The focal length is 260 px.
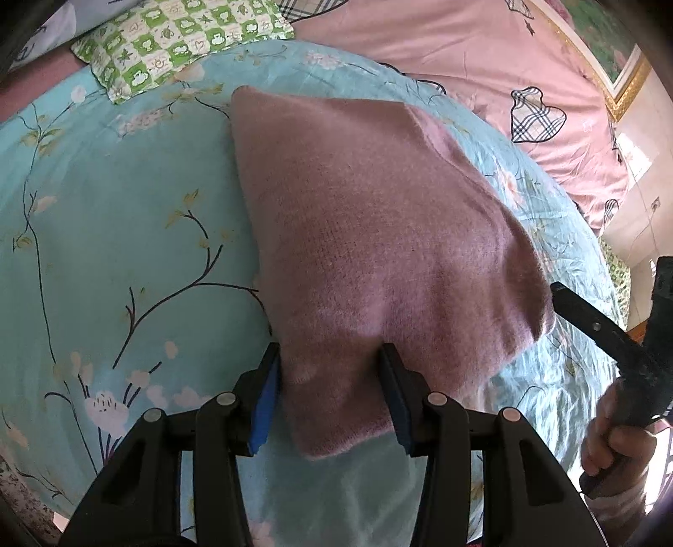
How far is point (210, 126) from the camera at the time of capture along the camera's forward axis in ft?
0.653

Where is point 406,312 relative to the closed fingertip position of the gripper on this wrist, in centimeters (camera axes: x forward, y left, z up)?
(0.4, -4.0, 1.9)

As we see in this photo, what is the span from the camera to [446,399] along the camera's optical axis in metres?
0.075

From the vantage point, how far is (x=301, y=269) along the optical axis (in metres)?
0.123

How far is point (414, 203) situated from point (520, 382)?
0.184 meters

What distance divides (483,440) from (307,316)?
8.9cm

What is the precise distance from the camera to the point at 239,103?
0.185 m

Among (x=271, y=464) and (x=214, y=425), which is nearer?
(x=214, y=425)

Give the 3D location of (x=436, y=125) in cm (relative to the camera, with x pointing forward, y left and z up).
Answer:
(23.6, -12.0, 17.9)

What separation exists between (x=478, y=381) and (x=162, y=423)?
168 millimetres

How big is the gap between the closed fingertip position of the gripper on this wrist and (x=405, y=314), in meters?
0.044

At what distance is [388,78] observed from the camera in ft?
1.183

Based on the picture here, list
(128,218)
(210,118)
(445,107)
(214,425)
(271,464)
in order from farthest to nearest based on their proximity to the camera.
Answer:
1. (445,107)
2. (210,118)
3. (128,218)
4. (271,464)
5. (214,425)

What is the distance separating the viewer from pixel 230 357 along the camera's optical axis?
121 mm

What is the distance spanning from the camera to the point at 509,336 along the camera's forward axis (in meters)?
0.157

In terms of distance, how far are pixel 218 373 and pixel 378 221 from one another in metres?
0.117

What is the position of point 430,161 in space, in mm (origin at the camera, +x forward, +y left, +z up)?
(195, -86, 106)

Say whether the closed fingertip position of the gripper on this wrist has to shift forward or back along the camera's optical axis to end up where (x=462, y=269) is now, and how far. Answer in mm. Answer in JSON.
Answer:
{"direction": "forward", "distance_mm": 27}

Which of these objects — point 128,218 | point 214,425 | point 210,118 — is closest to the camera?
point 214,425

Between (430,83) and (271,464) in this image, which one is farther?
(430,83)

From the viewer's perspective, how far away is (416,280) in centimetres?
14.0

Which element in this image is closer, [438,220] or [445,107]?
[438,220]

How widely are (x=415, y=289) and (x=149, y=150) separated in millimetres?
240

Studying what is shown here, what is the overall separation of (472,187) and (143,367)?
271 mm

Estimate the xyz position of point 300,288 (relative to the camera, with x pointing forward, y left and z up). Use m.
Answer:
(0.120, 0.014, -0.002)

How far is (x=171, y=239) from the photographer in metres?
0.136

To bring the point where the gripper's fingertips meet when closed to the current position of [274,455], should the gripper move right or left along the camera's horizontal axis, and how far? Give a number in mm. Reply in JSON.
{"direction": "left", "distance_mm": 28}
